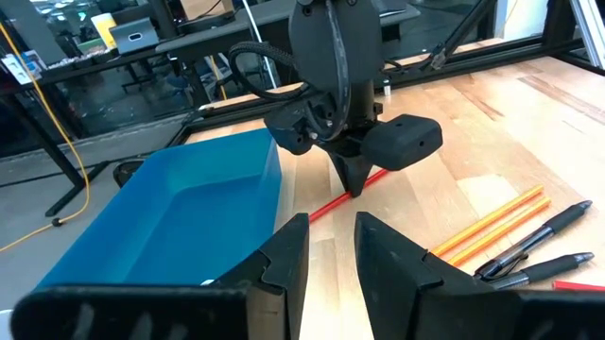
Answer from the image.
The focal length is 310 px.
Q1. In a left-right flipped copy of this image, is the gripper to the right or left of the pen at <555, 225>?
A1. Right

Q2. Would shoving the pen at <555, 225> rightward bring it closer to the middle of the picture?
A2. No

